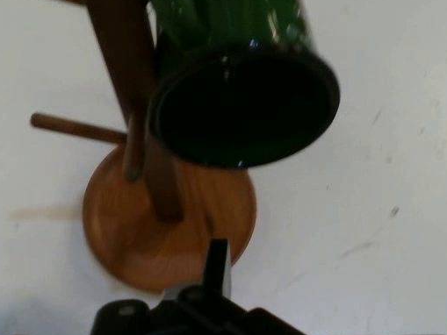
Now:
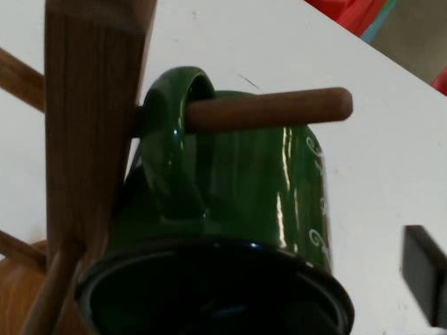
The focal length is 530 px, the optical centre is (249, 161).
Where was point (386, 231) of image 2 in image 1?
[405, 51]
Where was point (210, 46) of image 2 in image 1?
out of view
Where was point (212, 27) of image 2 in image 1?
out of view
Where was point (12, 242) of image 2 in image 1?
[99, 130]
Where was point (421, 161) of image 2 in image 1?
out of view
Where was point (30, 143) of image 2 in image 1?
[82, 75]
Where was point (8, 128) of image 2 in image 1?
[60, 68]
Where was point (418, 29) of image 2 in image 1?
out of view
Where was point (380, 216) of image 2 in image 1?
[396, 39]
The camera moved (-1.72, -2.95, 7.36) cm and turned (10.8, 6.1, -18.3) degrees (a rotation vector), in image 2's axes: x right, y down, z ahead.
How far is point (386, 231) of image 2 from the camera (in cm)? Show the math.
Same point in image 1: (405, 51)
Lens distortion: small
Without the rotation = (405, 51) rotated by (-10.8, -6.1, 18.3) degrees = (354, 196)
Disparity in y = 196 − 231 = -35 px
Pixels from centre = 196 − 161 = 35 px
Depth = (focal length × move down − pixels from centre × move ahead) / disparity = (530 × (-2.95) − 35 × 7.36) / (-35) = (-1563.5 − 257.6) / (-35) = -1821.1 / (-35) = 52.0 cm
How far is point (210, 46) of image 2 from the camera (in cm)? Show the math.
Same point in image 1: out of view, so can't triangulate
Depth by eye ≈ 59.0 cm
